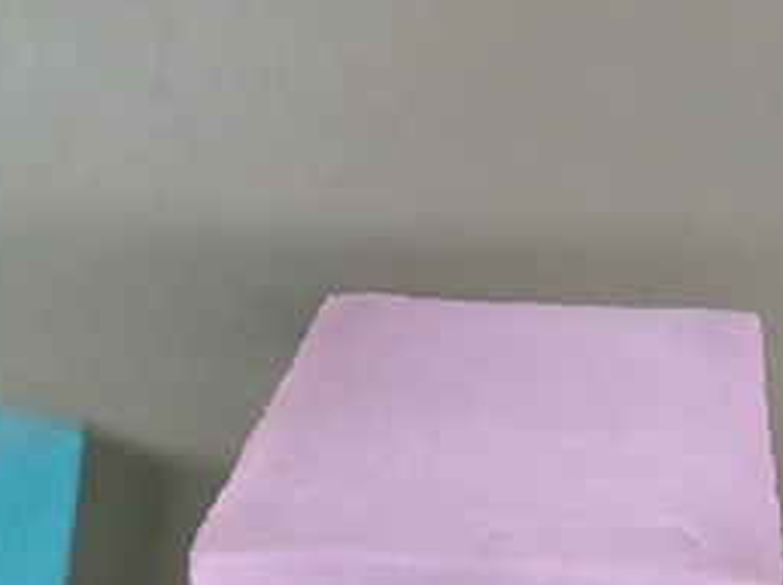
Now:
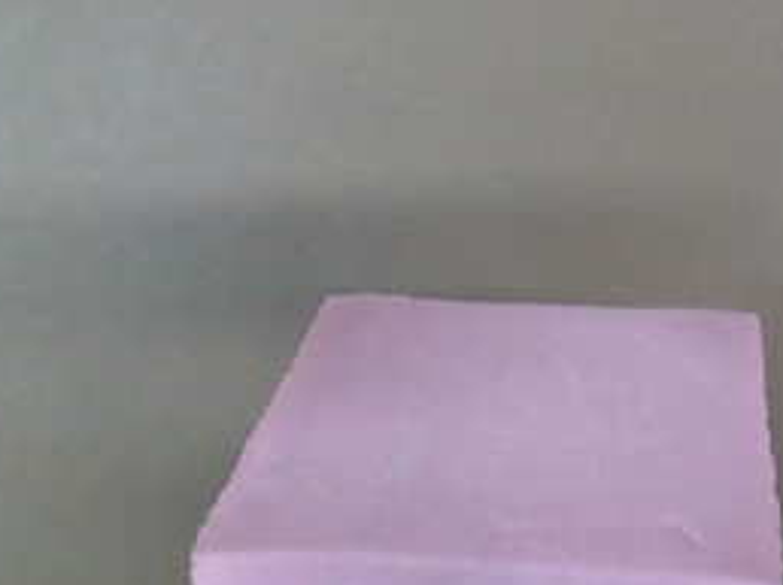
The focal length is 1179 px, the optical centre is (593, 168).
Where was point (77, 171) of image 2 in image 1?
out of view
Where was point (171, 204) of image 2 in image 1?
out of view
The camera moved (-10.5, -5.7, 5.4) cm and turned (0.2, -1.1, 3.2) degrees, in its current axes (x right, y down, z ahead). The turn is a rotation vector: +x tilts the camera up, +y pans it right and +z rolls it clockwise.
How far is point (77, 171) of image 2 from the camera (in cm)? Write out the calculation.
Match in image 1: out of view, so can't triangulate
Estimated depth ≈ 30.0 cm
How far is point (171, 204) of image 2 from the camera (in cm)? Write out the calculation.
Match in image 1: out of view, so can't triangulate
Estimated depth ≈ 29.5 cm
